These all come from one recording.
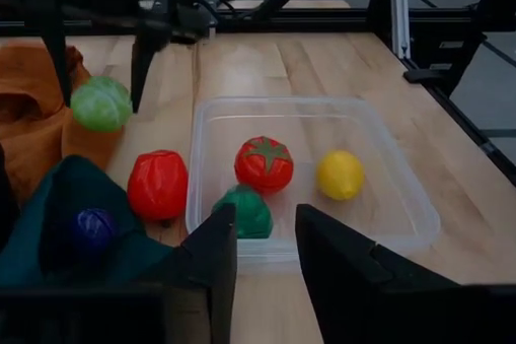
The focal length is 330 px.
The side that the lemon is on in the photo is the right.
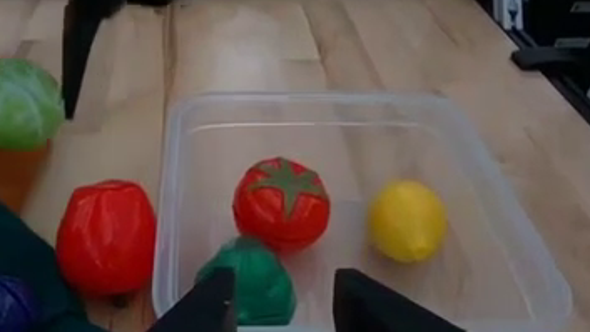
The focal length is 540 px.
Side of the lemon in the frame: right.
